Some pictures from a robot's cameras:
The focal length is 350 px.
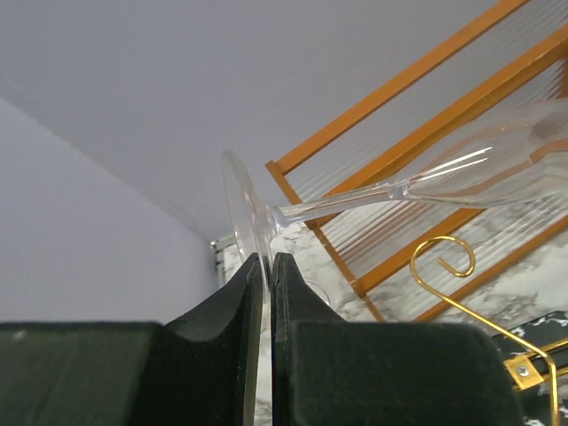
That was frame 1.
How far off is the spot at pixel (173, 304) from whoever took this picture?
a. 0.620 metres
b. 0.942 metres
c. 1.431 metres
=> a
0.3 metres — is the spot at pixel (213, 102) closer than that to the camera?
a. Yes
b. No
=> b
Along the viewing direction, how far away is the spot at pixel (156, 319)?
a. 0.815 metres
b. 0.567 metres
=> b
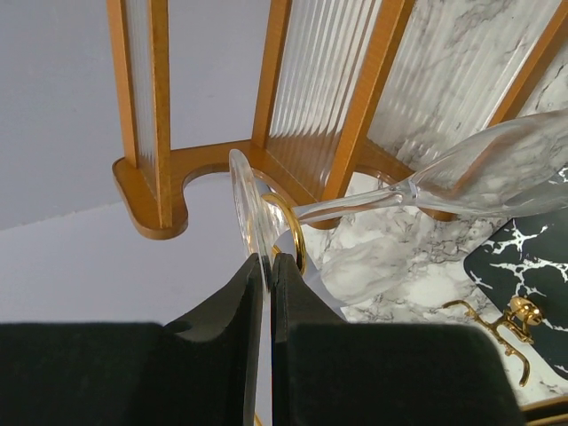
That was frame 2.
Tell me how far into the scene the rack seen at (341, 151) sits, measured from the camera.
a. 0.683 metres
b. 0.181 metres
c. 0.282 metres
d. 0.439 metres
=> c
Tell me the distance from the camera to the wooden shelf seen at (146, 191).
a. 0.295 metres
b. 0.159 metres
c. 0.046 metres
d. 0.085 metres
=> a
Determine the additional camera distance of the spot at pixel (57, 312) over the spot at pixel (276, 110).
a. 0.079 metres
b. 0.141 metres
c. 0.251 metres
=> b
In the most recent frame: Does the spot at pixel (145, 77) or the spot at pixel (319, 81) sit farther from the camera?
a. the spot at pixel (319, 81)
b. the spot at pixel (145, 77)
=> a
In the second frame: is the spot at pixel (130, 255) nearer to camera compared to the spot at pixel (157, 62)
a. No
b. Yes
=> a
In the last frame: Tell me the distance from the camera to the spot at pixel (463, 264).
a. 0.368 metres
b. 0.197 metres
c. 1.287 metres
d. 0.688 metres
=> a
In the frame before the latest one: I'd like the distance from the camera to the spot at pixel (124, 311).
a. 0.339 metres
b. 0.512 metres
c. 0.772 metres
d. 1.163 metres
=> b
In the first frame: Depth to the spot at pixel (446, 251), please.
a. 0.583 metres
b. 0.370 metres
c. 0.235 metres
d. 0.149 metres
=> a
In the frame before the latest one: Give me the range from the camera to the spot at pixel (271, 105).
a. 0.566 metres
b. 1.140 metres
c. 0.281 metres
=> a
